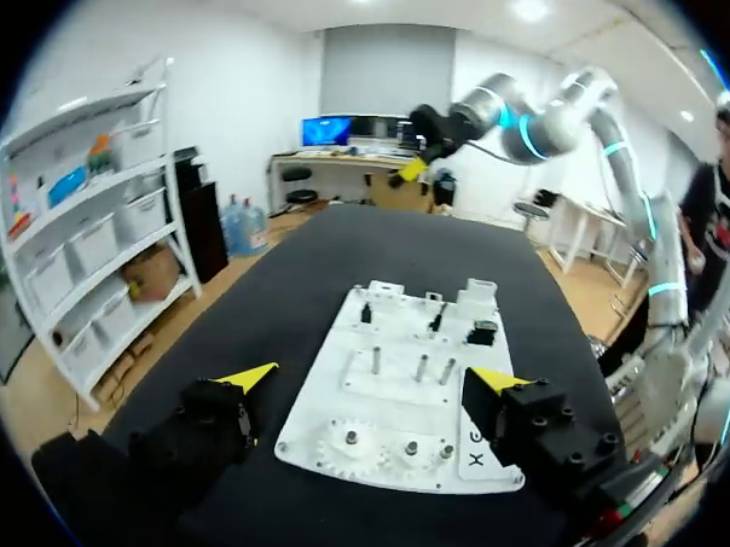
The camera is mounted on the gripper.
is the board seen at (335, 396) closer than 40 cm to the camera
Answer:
Yes.
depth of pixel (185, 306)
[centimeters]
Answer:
137.4 cm.
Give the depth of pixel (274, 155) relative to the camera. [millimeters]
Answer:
That's 2554 mm.
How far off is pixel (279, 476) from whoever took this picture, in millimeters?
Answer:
Somewhere near 172 mm.
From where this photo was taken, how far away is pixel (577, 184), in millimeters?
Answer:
Approximately 1829 mm.
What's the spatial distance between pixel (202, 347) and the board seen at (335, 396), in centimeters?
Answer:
21.0 cm or so.
